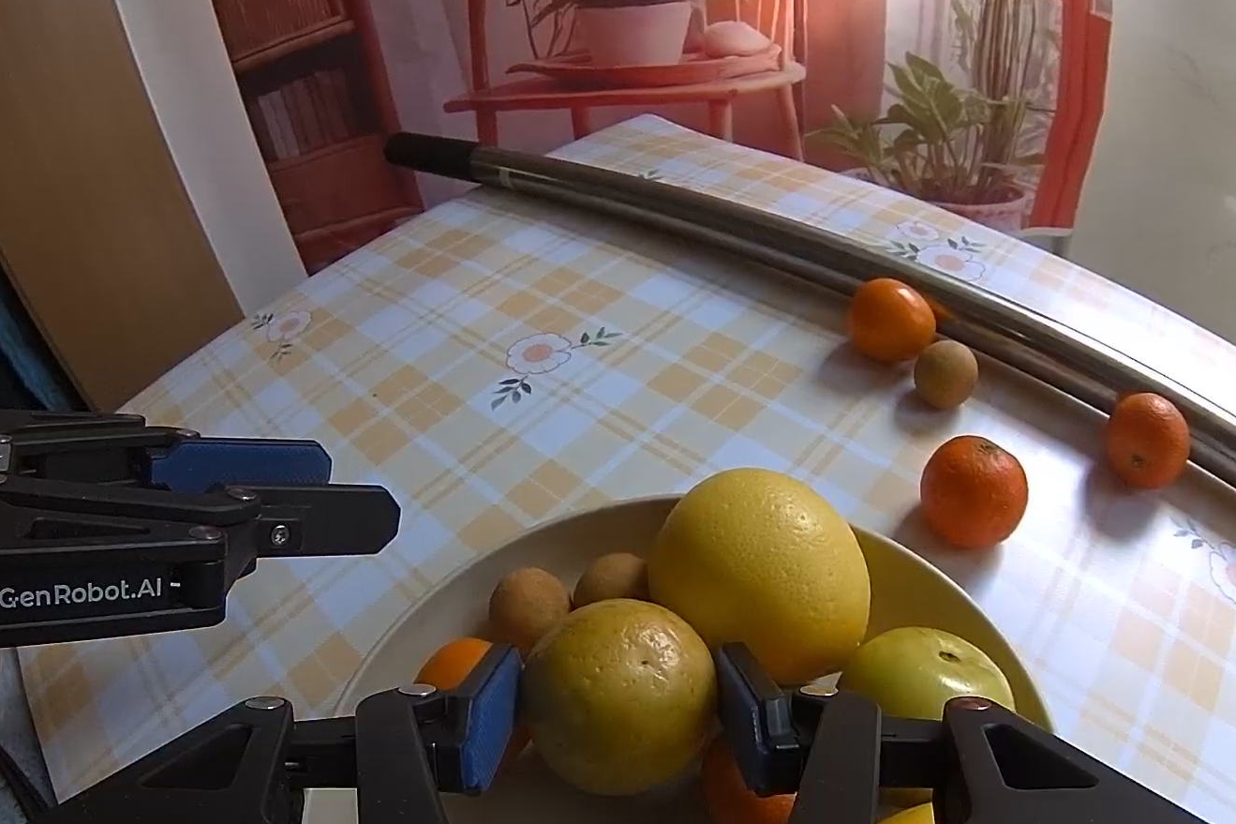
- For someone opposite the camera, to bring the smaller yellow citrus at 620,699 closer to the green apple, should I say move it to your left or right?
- left
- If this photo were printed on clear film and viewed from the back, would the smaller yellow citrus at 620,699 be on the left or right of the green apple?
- right
